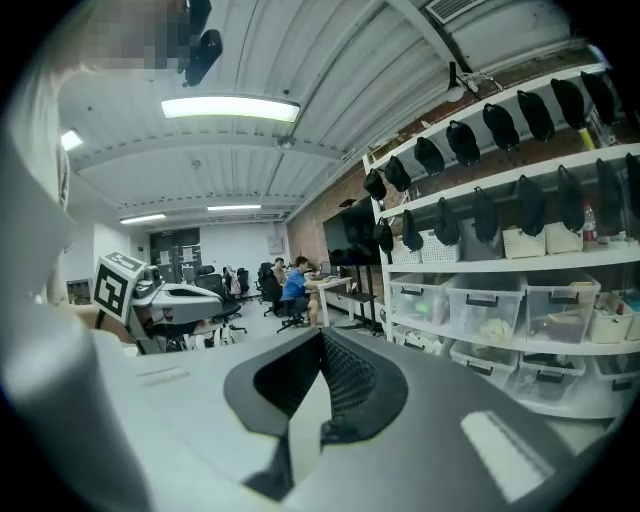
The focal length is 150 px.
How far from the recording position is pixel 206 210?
11.426ft

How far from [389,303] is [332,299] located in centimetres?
217.9

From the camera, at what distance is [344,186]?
2.437 m

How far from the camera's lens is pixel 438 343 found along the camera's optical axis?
789 millimetres

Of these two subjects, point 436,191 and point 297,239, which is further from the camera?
point 297,239

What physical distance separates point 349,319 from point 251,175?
3.312 meters

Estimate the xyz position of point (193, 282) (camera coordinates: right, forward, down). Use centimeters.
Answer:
(-273.4, 258.9, 61.9)

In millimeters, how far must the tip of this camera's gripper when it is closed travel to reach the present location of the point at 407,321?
1213

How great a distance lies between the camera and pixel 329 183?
8.842ft

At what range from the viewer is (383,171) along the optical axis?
1142 millimetres

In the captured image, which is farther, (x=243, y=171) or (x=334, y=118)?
(x=243, y=171)

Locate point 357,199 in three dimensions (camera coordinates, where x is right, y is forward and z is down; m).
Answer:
(0.536, 2.212, -0.829)

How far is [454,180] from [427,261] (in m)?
0.893

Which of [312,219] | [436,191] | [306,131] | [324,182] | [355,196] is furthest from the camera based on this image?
[312,219]

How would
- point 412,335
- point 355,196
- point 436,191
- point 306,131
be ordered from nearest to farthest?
point 412,335, point 436,191, point 306,131, point 355,196

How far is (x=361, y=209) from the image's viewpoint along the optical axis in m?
1.551

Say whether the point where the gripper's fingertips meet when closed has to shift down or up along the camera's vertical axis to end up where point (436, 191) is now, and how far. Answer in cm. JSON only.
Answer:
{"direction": "up", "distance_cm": 65.4}

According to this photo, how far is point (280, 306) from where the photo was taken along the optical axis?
222.6 cm

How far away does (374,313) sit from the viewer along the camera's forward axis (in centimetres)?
181.0

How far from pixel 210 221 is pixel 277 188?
2511 mm

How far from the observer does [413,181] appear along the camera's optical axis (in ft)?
4.522

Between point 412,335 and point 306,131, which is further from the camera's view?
point 306,131

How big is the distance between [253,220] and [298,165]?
2.741 metres

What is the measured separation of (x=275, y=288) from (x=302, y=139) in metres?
2.373

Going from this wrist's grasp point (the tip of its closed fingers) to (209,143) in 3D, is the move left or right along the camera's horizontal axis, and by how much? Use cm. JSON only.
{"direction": "left", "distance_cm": 136.4}

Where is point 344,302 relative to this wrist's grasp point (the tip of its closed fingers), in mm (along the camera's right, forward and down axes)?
(432, 2723, 904)

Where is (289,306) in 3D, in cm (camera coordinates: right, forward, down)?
(-49.0, 213.2, 78.8)
